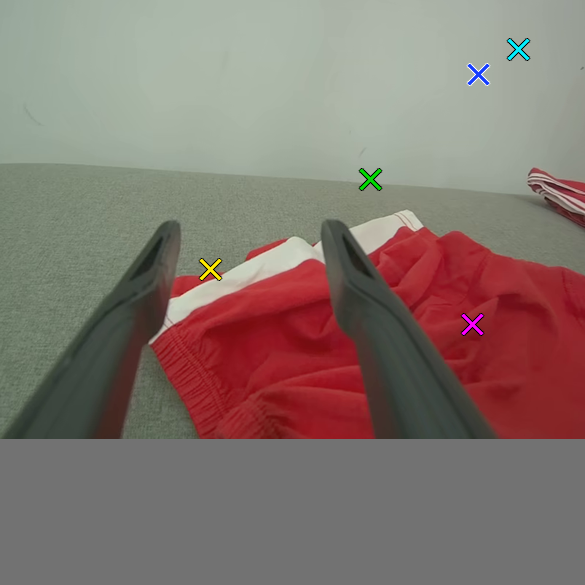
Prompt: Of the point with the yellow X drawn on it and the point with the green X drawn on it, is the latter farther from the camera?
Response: yep

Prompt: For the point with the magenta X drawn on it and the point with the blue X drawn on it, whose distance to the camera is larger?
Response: Checking the point with the magenta X drawn on it against the point with the blue X drawn on it, the farther from the camera turns out to be the point with the blue X drawn on it.

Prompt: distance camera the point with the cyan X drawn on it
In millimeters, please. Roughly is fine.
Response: From the viewpoint of this photo, the point with the cyan X drawn on it is 589 mm away.

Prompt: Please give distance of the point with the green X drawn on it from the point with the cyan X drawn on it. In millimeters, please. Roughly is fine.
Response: Straight-line distance, the point with the green X drawn on it to the point with the cyan X drawn on it: 308 mm.

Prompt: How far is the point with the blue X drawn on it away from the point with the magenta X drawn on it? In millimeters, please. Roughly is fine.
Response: distance from the point with the blue X drawn on it to the point with the magenta X drawn on it is roughly 531 mm

